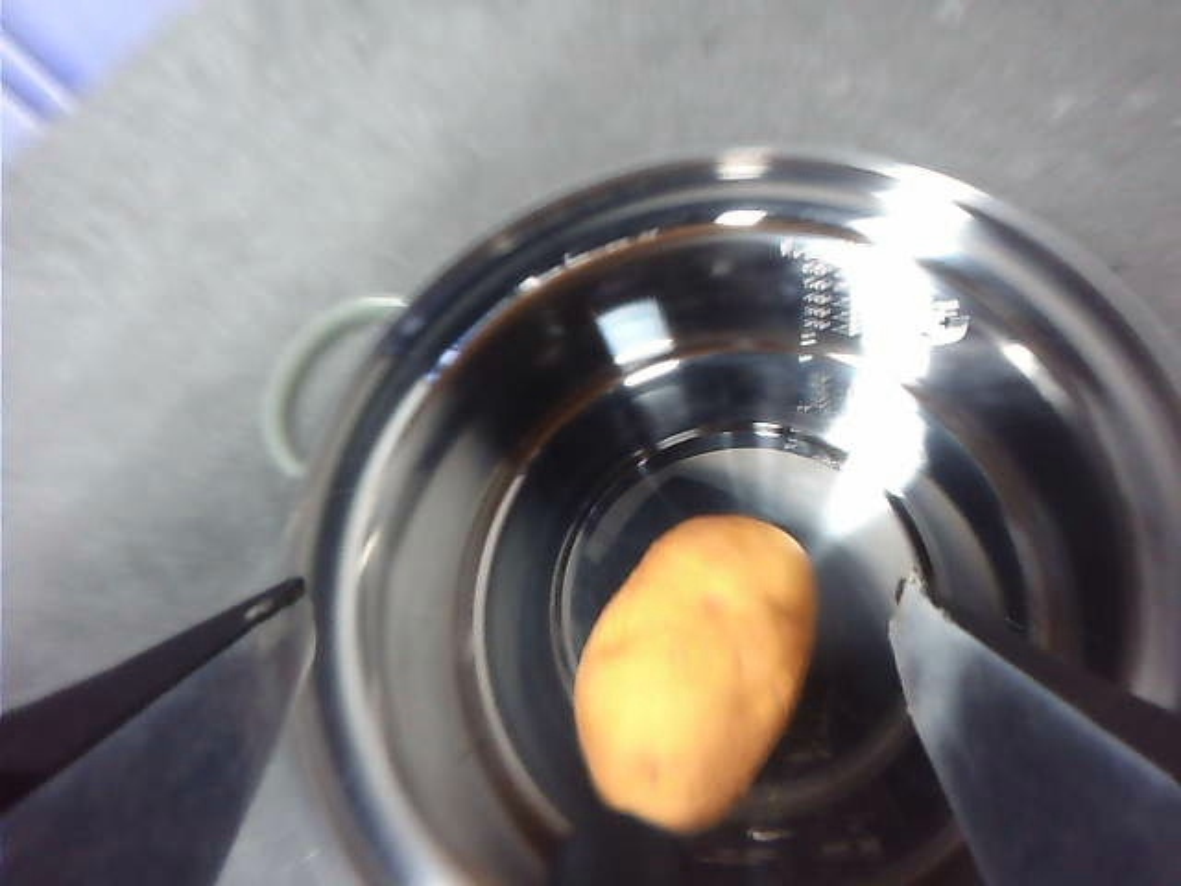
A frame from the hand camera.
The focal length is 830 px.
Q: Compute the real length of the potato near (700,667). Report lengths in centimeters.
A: 9.0 centimeters
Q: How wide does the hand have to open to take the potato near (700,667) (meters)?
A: 0.063 meters
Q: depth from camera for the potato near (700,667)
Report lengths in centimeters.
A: 22.2 centimeters
